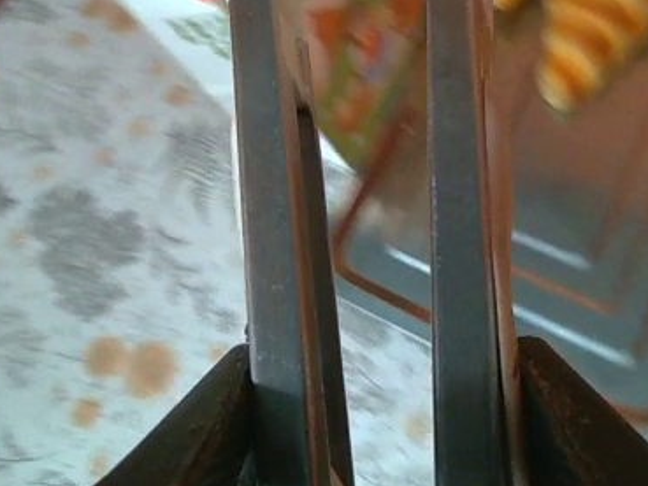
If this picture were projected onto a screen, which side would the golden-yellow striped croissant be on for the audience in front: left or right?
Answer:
right
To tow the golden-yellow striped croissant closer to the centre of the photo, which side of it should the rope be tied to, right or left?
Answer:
left
